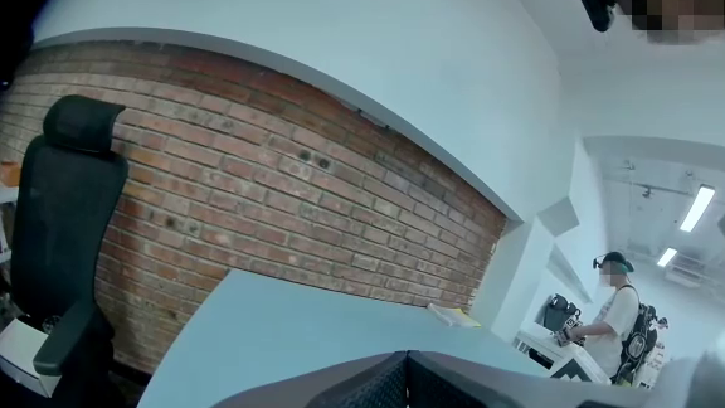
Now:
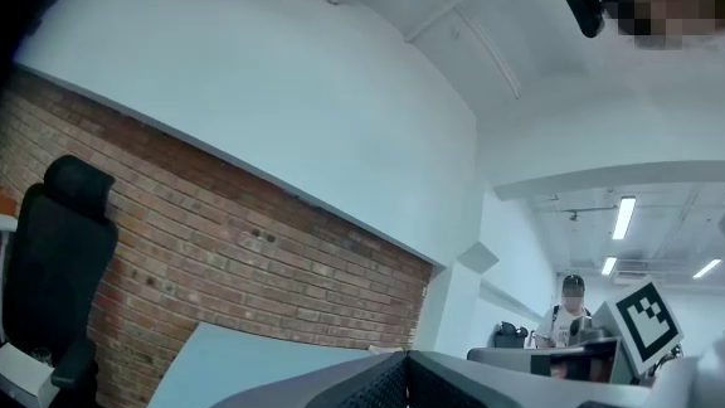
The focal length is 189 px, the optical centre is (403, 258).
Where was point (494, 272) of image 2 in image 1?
[564, 238]
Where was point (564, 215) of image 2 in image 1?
[637, 190]
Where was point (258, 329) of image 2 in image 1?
[305, 277]
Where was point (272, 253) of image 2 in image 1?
[325, 183]
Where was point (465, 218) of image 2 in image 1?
[550, 167]
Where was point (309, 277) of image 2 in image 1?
[369, 216]
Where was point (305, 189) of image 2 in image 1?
[373, 97]
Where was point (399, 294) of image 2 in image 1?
[468, 247]
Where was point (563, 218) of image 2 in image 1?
[634, 192]
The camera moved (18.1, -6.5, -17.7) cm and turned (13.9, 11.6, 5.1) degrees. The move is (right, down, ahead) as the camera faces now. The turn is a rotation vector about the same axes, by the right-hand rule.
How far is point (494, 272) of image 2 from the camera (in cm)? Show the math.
In image 1: (564, 238)
Lens distortion: too large to triangulate
Depth ≈ 180.8 cm
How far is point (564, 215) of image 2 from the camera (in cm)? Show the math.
In image 1: (637, 190)
Lens distortion: too large to triangulate
Depth ≈ 269.8 cm
